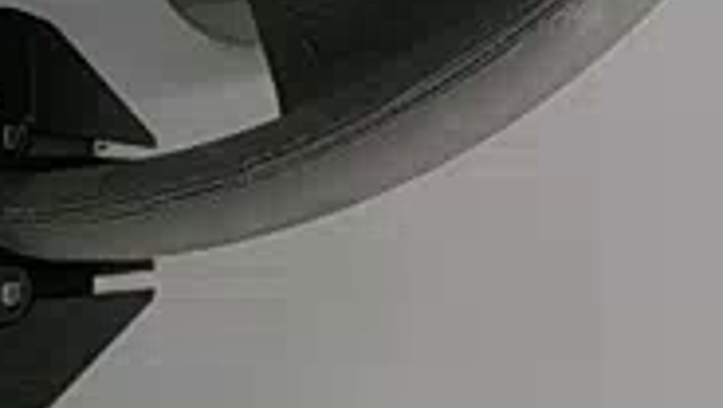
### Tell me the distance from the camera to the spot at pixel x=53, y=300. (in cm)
13.5 cm

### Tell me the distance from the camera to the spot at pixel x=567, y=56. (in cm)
11.2 cm

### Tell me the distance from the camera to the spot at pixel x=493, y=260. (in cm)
32.3 cm

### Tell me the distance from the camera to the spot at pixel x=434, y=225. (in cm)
32.7 cm

